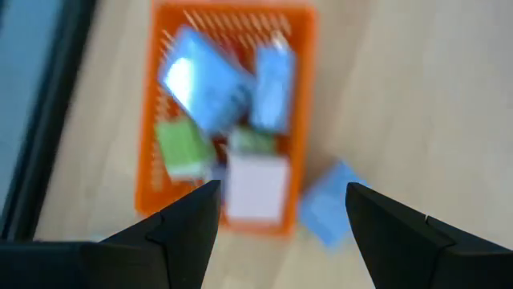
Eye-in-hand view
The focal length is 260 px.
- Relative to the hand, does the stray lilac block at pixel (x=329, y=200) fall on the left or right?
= right
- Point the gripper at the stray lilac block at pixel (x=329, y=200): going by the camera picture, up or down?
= down
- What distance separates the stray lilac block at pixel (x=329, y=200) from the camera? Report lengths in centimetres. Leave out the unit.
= 19.3
